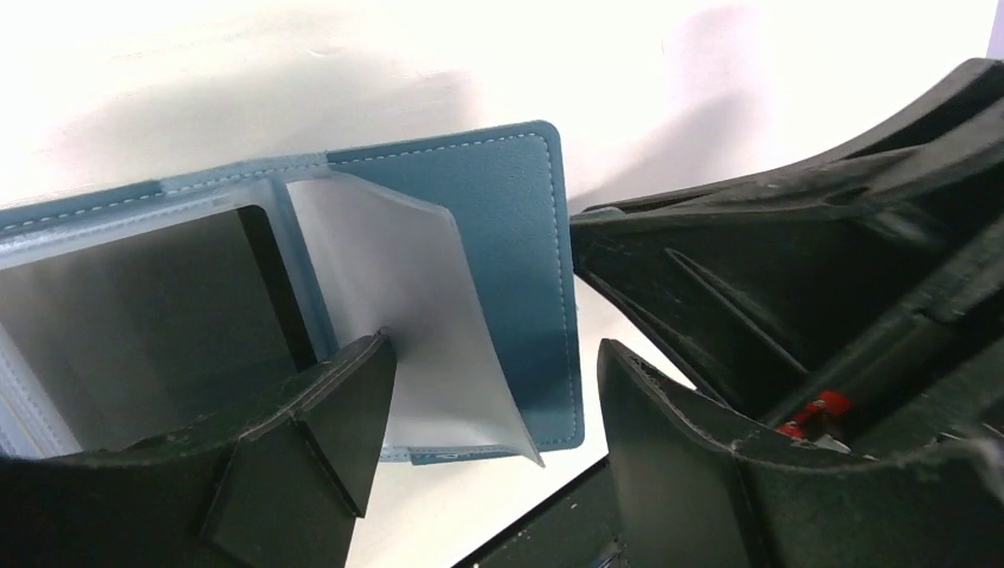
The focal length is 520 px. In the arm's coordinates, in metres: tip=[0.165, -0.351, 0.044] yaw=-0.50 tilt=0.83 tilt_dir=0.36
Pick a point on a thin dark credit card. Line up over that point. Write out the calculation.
Thin dark credit card: at (142, 321)
Where the gripper would land: (488, 344)
Gap right in the picture ≈ -0.081 m
Gap up in the picture ≈ 0.015 m
Picture right, in the arm's axes = (cos(yaw), sin(yaw)) = (cos(-0.50), sin(-0.50)) = (0.878, -0.479)
Picture up, in the arm's axes = (-sin(yaw), cos(yaw)) = (0.479, 0.878)
Move = gap right × picture right + gap up × picture up = -0.081 × (0.878, -0.479) + 0.015 × (0.479, 0.878) = (-0.064, 0.052) m
New position = tip + move = (0.165, -0.351) + (-0.064, 0.052) = (0.101, -0.299) m
Distance to move = √((-0.064)² + 0.052²) = 0.082 m
Lined up before the move (within 0.02 m)? 0.082 ≥ 0.02, so no
